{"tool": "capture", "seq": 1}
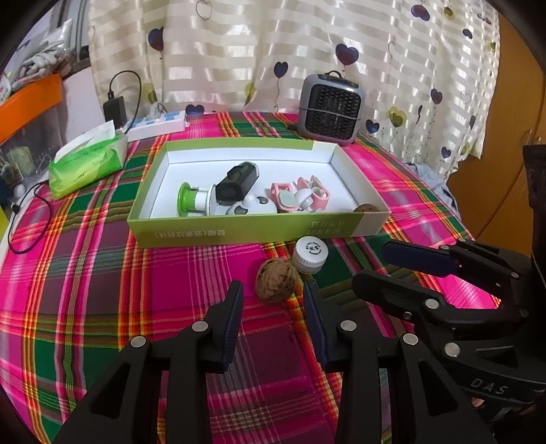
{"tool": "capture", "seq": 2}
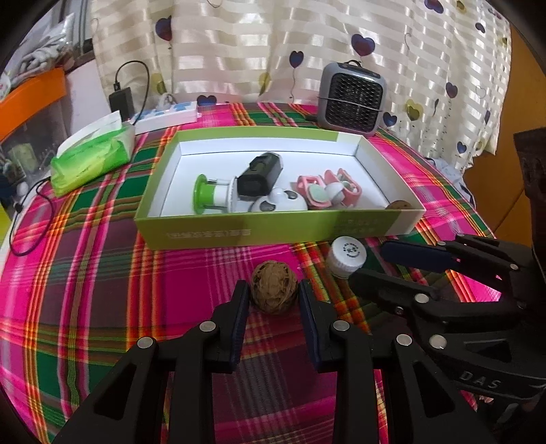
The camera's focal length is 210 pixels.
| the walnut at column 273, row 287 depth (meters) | 0.11 |
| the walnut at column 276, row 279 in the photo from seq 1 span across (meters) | 0.03 |
